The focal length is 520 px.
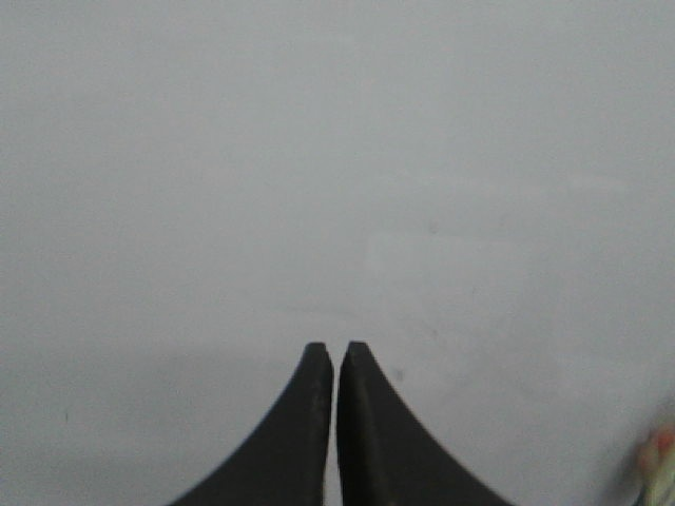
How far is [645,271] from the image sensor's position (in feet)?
0.811

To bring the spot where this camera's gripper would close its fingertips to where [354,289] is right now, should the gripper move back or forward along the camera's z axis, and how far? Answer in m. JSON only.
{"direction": "forward", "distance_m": 0.130}

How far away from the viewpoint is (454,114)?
0.747 feet

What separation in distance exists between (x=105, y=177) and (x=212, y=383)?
4.34 inches

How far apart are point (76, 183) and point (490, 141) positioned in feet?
0.601

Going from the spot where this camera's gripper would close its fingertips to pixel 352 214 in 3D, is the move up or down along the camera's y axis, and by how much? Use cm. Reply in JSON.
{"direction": "up", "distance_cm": 4.1}

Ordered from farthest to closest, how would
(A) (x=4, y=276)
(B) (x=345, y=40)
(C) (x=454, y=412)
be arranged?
1. (C) (x=454, y=412)
2. (A) (x=4, y=276)
3. (B) (x=345, y=40)

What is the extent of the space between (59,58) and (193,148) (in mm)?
65

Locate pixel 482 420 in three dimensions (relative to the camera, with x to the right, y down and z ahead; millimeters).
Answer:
(74, 97, 270)

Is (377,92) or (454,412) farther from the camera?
(454,412)

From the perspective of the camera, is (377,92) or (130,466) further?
(130,466)

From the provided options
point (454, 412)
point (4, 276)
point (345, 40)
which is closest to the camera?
point (345, 40)

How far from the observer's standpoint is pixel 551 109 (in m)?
0.225

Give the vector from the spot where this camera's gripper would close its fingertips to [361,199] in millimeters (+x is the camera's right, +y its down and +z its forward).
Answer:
(11, -48, 117)

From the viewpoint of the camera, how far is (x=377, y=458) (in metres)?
0.072

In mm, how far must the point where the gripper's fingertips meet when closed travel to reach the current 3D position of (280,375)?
150

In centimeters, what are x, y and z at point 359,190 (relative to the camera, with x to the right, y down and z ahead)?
(0.9, -1.9, 23.2)

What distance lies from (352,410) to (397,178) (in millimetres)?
154

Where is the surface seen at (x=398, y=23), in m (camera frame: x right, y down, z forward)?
(0.025, -0.087, 0.218)

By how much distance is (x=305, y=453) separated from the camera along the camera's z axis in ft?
0.236

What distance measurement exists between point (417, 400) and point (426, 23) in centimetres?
17.9

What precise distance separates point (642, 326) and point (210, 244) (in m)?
0.212

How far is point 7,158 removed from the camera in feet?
0.755

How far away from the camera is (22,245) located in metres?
0.237

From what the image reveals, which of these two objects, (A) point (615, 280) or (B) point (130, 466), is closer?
(A) point (615, 280)

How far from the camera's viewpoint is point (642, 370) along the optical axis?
26.3 centimetres

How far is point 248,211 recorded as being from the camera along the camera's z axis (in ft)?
0.767
